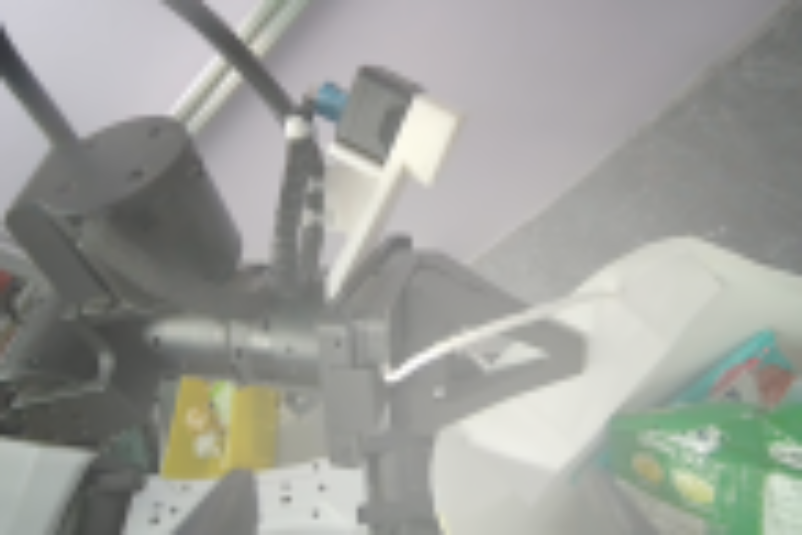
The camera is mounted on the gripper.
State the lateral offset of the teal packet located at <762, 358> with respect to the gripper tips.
The TCP must translate sideways to align with the teal packet located at <762, 358>, by 0.176 m to the right.
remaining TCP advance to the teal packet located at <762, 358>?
The forward offset of the teal packet located at <762, 358> from the gripper's fingertips along the gripper's pointing direction is 0.122 m.
